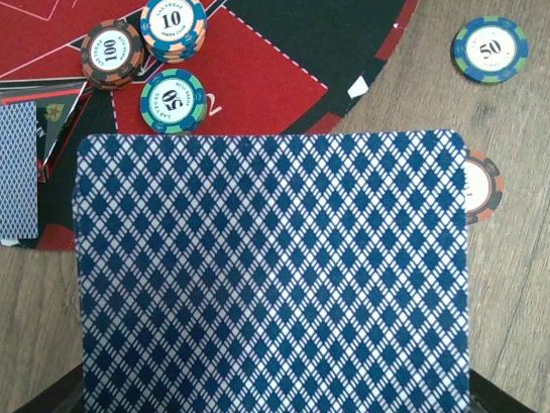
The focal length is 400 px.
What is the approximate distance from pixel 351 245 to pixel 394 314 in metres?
0.012

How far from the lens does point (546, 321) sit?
20.9 cm

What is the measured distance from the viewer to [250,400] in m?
0.062

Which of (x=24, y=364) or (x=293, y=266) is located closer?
(x=293, y=266)

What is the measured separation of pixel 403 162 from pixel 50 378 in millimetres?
264

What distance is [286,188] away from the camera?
0.063 metres

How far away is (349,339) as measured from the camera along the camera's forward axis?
61 millimetres

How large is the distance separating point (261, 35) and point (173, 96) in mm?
66

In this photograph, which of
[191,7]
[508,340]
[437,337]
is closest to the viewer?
[437,337]

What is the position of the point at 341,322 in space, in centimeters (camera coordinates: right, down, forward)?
(1.0, 1.8, 6.2)

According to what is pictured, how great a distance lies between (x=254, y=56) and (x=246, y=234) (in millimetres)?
205

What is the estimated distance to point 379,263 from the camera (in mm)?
62

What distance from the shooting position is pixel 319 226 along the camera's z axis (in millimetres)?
62

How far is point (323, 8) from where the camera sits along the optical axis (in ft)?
0.792

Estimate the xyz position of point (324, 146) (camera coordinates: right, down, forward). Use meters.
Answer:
(0.008, -0.010, 0.064)

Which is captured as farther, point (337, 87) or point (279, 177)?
point (337, 87)

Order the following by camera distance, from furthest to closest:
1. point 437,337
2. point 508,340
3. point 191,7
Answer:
1. point 191,7
2. point 508,340
3. point 437,337

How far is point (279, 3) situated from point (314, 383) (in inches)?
9.38

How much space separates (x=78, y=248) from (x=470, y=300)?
0.692 ft

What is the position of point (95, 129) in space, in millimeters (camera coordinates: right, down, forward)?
(-115, -49, 251)

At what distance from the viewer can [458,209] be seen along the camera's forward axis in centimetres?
6.2

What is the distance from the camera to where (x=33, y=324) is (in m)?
0.245

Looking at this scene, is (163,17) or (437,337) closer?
(437,337)
